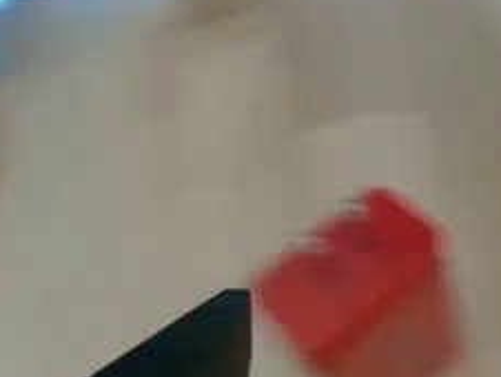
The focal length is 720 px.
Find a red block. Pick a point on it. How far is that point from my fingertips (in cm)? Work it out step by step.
Where the fingertips would meet: pixel (390, 324), depth ≈ 11.0 cm
Red block: pixel (353, 293), depth ≈ 17.1 cm
Forward = object depth − fingertip depth = 17.1 − 11.0 = 6.1 cm
Right of the fingertips ≈ -0.3 cm
Down from the fingertips ≈ 0.4 cm
Distance = √(forward² + right² + down²) = √(6.1² + (-0.3)² + 0.4²) = 6.1 cm
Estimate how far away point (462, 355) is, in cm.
21.4
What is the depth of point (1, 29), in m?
0.417
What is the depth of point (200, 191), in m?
0.288
